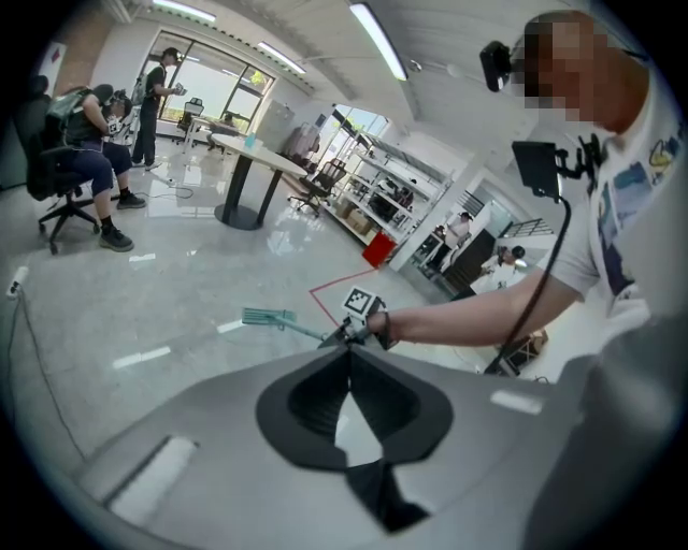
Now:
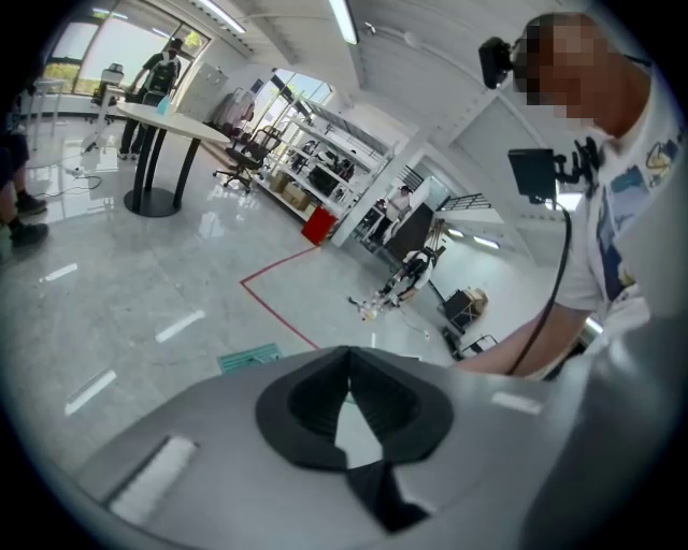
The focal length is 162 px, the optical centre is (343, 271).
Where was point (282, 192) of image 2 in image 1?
[346, 218]
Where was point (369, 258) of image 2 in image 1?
[425, 284]
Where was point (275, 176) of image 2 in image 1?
[341, 203]
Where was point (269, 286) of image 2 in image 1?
[332, 297]
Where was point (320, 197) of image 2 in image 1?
[381, 223]
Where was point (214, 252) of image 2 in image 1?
[290, 264]
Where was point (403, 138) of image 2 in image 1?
[460, 163]
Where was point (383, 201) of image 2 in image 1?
[442, 227]
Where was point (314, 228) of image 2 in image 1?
[374, 252]
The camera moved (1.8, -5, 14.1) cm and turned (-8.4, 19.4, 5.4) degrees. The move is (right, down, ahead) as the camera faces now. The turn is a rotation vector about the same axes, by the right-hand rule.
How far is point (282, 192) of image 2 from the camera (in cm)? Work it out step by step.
Match in image 1: (346, 218)
Lens distortion: too large to triangulate
Estimated depth: about 228.9 cm
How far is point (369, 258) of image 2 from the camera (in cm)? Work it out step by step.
Match in image 1: (425, 284)
Lens distortion: small
Corrected for the turn = (425, 284) rotated by (8.4, -19.4, -5.4) degrees = (364, 255)
Shift in x = 364 - 369 = -5 px, too small to triangulate
Estimated depth: about 275.2 cm
